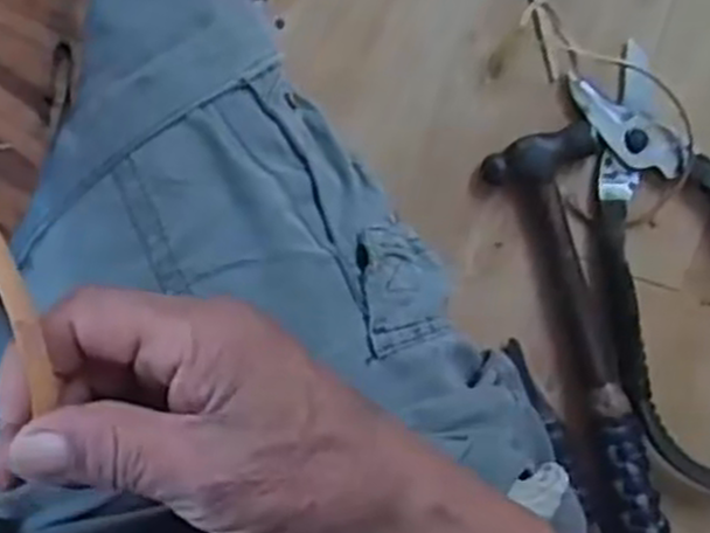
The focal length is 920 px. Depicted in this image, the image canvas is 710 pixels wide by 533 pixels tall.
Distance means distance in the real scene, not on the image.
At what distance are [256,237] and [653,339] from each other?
0.746ft

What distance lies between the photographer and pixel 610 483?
1.446ft

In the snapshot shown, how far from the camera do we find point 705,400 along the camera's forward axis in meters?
0.465

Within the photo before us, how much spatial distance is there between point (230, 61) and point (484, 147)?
0.139m

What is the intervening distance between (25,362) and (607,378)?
0.948 feet

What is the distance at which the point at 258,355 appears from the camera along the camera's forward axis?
0.810 ft

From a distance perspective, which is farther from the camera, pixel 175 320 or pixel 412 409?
pixel 412 409

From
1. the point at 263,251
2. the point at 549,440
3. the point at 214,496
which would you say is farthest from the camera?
the point at 549,440

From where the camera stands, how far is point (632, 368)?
440mm

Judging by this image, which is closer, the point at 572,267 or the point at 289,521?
the point at 289,521

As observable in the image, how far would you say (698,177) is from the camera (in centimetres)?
43.8

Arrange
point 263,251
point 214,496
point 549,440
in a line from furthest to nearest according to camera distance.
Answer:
point 549,440
point 263,251
point 214,496

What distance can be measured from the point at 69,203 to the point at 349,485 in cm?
18.5

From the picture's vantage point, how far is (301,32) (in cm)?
46.2

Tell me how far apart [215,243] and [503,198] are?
0.166 m

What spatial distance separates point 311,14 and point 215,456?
280mm

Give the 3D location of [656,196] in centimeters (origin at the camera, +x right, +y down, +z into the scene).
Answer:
(14.6, -3.3, 44.9)

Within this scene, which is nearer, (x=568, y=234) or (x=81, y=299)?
(x=81, y=299)

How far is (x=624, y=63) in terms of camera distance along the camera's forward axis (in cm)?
44.8

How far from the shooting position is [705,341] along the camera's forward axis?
464 mm

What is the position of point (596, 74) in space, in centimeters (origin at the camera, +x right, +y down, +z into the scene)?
(11.7, -9.3, 45.7)

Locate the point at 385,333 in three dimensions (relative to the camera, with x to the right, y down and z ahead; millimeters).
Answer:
(13, 27, 371)

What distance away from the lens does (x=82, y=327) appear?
24.6cm
